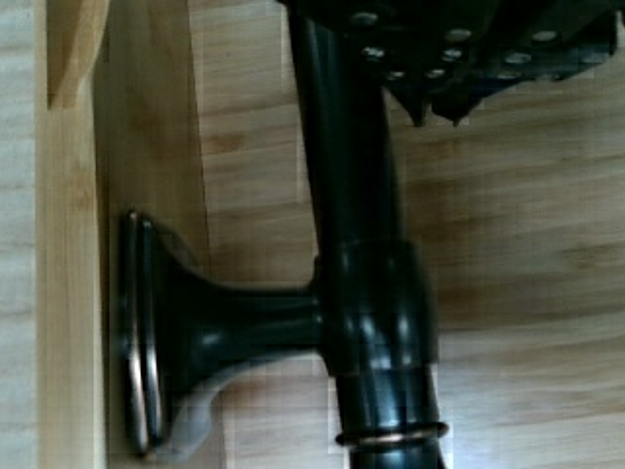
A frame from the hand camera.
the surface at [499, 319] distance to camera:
0.194 m.
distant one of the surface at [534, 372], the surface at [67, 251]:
The surface at [534, 372].
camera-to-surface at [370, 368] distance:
0.132 m.
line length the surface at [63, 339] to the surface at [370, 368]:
0.062 m.
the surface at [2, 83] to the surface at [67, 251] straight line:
0.145 m.
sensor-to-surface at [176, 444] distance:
0.121 m.
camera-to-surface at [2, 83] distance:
0.225 m.
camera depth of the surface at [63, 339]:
0.108 m.
